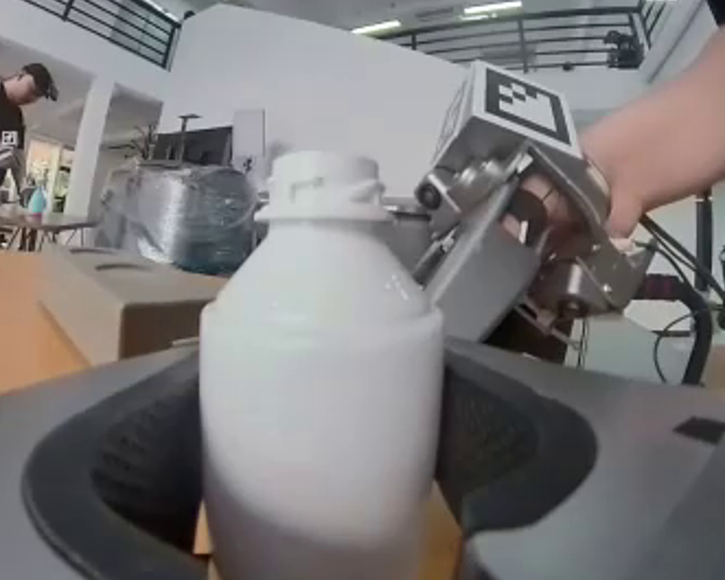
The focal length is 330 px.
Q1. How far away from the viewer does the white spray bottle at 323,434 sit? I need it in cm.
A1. 7.9 centimetres.

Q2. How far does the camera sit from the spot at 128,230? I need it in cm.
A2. 119.5 centimetres.

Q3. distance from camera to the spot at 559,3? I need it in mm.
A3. 5013 millimetres.

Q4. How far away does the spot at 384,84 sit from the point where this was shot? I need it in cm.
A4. 253.1 centimetres.

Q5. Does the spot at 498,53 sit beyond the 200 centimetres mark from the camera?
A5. Yes.

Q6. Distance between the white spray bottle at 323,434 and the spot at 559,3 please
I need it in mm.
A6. 9001 millimetres.

